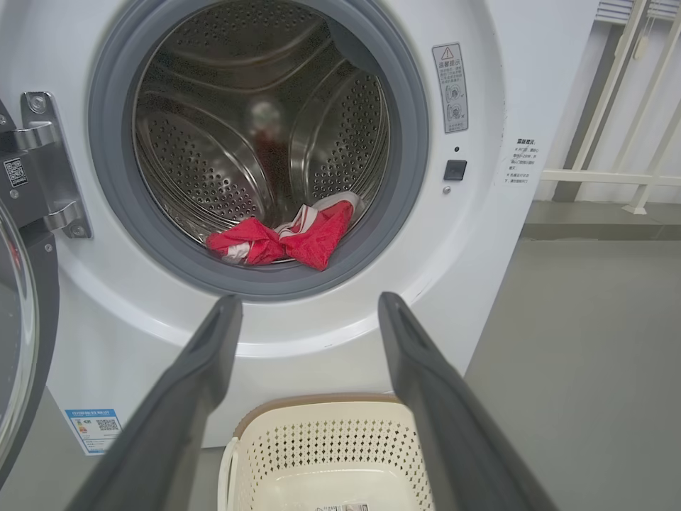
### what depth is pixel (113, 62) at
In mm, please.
286

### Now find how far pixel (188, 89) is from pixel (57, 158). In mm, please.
378

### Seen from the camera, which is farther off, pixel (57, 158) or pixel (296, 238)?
pixel (296, 238)

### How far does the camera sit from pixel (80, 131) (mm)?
307

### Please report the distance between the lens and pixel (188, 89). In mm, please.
619

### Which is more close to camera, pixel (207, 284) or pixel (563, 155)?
pixel (207, 284)

